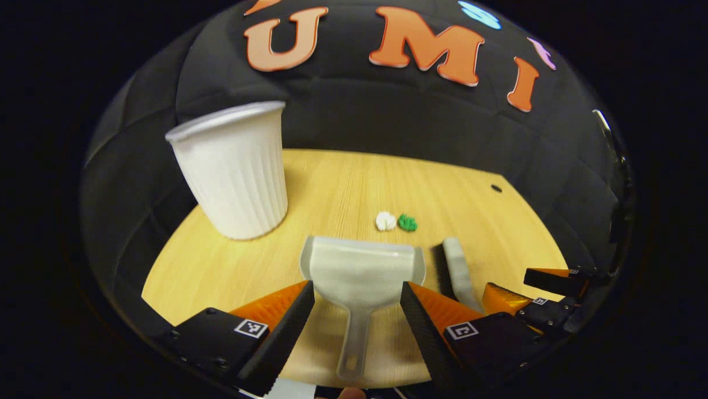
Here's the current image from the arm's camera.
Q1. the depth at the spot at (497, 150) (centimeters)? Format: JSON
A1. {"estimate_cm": 49.7}

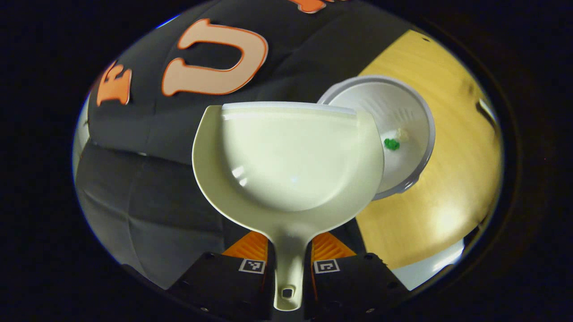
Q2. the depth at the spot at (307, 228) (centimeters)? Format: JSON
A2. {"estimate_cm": 11.0}

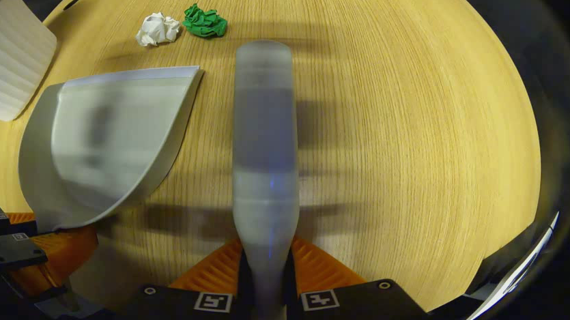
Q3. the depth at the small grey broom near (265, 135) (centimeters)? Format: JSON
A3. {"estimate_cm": 10.7}

